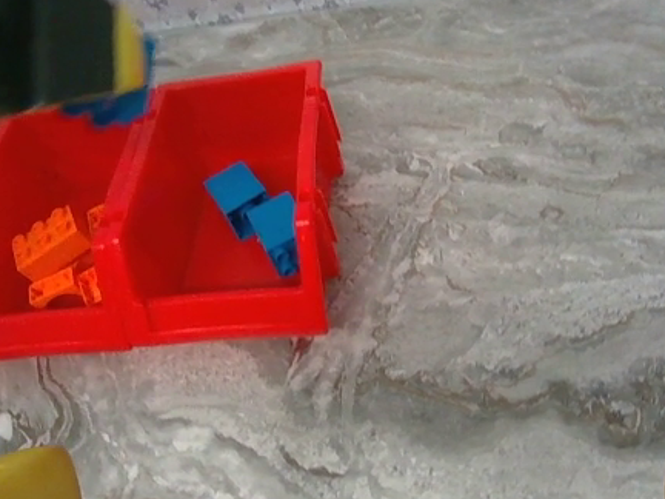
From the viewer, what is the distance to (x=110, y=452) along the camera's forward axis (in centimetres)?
36.0

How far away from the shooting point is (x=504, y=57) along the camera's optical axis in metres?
0.481

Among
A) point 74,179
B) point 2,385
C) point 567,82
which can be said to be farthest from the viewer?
point 74,179

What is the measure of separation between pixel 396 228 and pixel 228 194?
0.115 m

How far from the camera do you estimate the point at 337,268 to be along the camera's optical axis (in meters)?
0.382

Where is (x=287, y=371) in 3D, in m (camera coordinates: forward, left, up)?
(0.362, 0.027, -0.073)

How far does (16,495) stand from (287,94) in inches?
14.23

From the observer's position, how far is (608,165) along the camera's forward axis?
39.2 cm

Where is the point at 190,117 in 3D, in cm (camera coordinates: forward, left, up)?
(43.7, 10.2, 9.5)

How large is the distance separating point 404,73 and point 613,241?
22.9 cm

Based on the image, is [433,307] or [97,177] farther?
[97,177]

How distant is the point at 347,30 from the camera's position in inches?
21.84

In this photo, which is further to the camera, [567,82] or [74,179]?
[74,179]

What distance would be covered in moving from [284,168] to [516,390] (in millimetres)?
236

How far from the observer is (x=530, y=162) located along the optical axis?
1.346ft

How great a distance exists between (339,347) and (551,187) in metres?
0.177

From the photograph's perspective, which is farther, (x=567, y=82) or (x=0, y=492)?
(x=567, y=82)

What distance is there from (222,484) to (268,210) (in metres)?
0.167

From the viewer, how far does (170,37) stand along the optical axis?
617mm

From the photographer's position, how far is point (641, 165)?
15.22 inches

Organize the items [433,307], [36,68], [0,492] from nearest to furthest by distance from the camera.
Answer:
[0,492] < [36,68] < [433,307]

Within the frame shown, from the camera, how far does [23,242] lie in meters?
0.427

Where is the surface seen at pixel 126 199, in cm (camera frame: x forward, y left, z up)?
(36.1, 12.1, 3.0)
